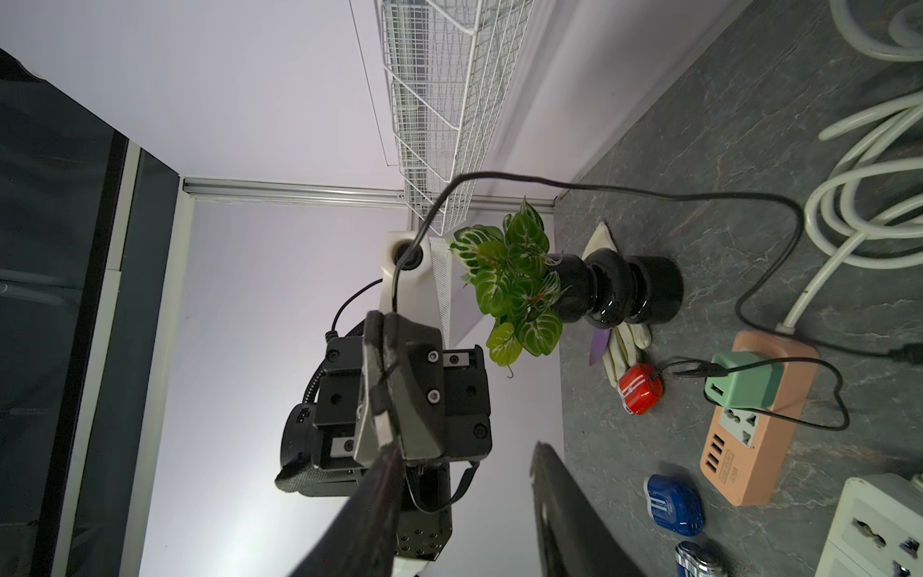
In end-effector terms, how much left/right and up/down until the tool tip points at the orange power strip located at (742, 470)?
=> Translate 26.1 centimetres right and 19.8 centimetres down.
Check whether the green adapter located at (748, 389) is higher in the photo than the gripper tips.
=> Yes.
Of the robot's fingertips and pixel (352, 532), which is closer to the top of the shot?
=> The robot's fingertips are closer to the top edge than pixel (352, 532).
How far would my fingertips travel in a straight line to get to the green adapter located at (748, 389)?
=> 29.7 centimetres from the fingertips.
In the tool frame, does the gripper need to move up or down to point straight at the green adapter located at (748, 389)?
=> Move the gripper down.
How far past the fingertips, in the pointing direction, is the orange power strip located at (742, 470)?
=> I'd say 13.8 centimetres.
